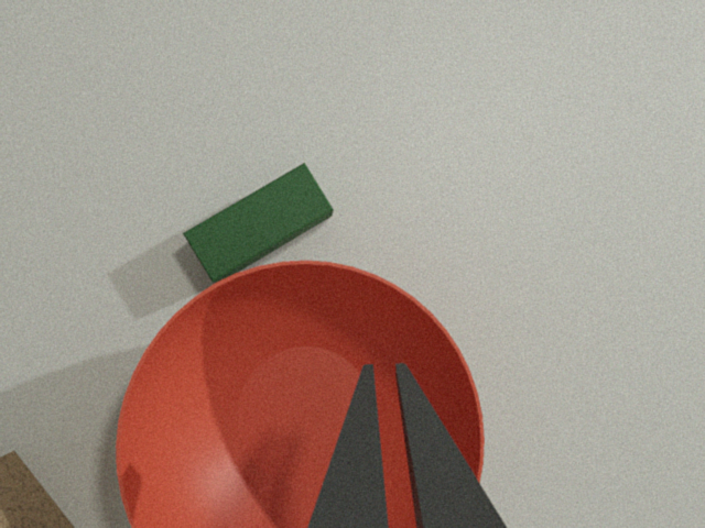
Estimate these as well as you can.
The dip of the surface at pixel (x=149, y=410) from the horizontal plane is 69 degrees.
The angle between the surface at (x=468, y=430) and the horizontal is 80 degrees.
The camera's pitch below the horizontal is 84 degrees.
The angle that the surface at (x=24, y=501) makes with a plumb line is 0 degrees.
